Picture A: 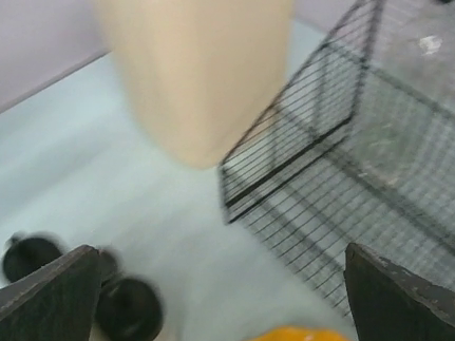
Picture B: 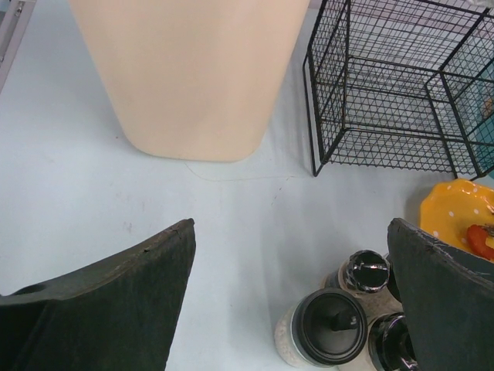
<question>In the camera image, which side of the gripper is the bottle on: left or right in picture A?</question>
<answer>right</answer>
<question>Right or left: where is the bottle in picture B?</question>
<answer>right</answer>
